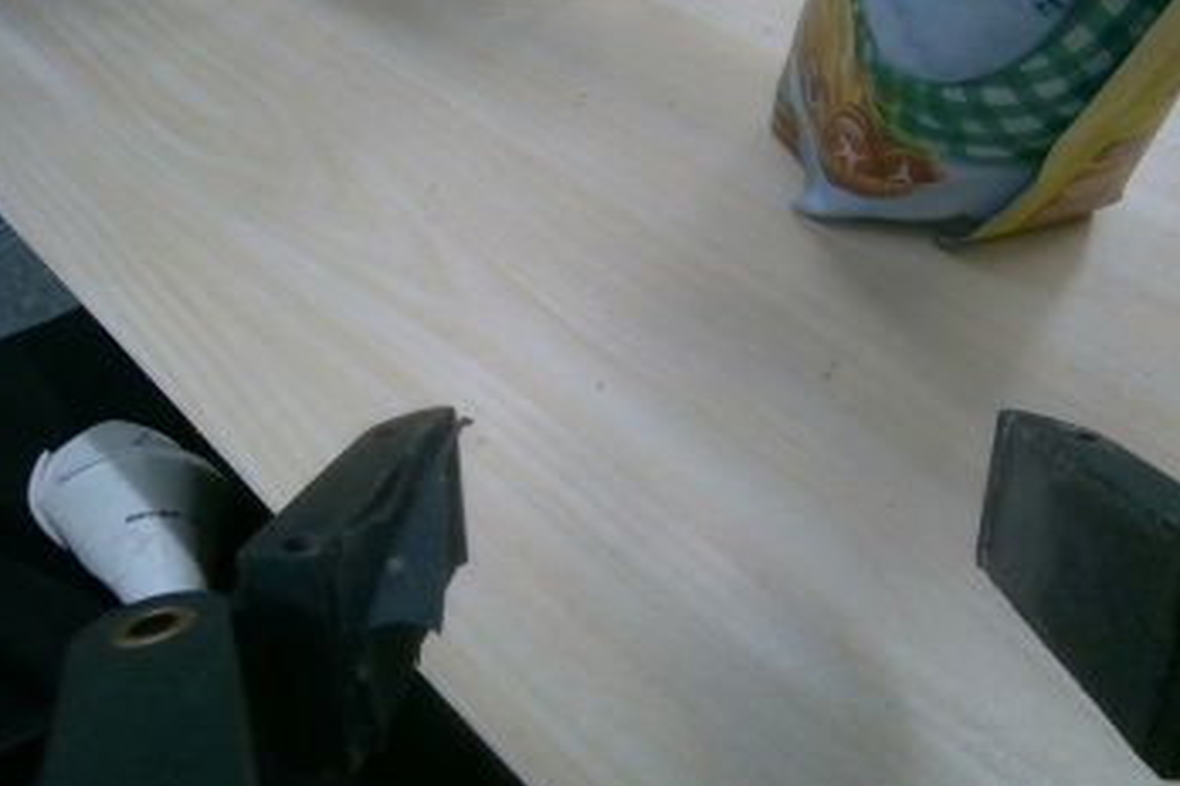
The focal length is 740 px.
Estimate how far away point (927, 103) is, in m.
0.139
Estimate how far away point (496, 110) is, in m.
0.218
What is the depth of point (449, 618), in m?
0.135
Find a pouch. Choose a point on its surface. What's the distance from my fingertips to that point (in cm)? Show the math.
Where the fingertips would meet: pixel (711, 442), depth ≈ 11.2 cm
Pouch: pixel (988, 110), depth ≈ 13.2 cm
Forward = object depth - fingertip depth = 13.2 - 11.2 = 2.0 cm
Right of the fingertips ≈ 5.2 cm
Down from the fingertips ≈ -5.9 cm
Total distance = √(forward² + right² + down²) = √(2.0² + 5.2² + (-5.9)²) = 8.1 cm
